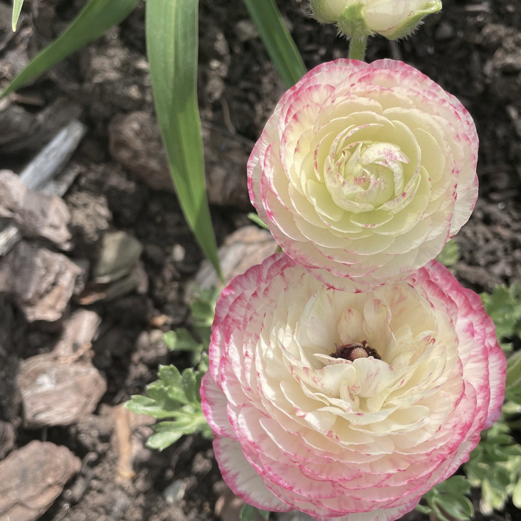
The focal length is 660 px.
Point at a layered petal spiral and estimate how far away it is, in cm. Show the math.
Pixel: (364, 172)
Edge pixels: (286, 252), (443, 91)
Apparent size = √((443 − 286)² + (252 − 91)²) = 225 px
True size ≈ 6.2 cm
Depth = focal length × true size / apparent size = 660 × 6.2 / 225 = 18.2 cm
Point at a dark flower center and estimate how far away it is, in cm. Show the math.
Pixel: (355, 351)
Edge pixels: (331, 353), (377, 352)
Apparent size = √((377 − 331)² + (353 − 352)²) = 46 px
True size ≈ 1.5 cm
Depth = focal length × true size / apparent size = 660 × 1.5 / 46 = 21.5 cm
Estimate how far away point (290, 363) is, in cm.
19.2
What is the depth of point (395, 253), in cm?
17.8
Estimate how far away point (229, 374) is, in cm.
20.2
